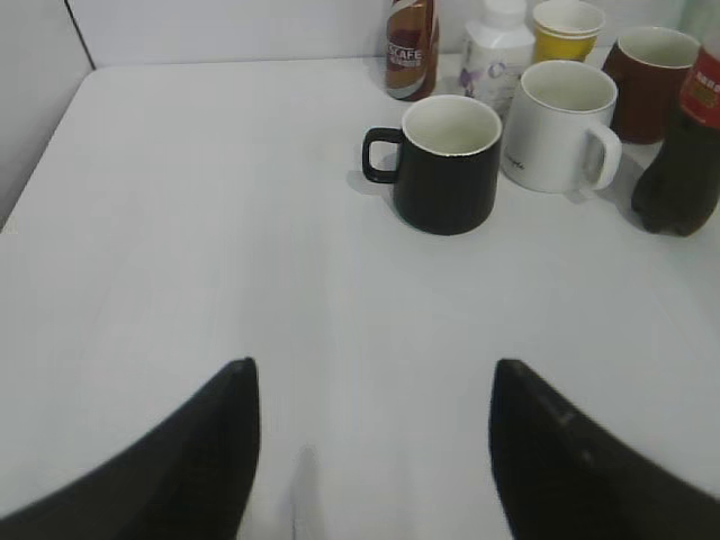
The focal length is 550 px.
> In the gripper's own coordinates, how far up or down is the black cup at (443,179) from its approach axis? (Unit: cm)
Down 2.9 cm
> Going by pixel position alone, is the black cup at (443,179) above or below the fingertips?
Above
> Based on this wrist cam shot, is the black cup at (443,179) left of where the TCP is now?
No
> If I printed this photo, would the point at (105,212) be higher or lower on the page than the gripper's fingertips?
Higher
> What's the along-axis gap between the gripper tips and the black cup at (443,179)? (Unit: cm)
32.1 cm
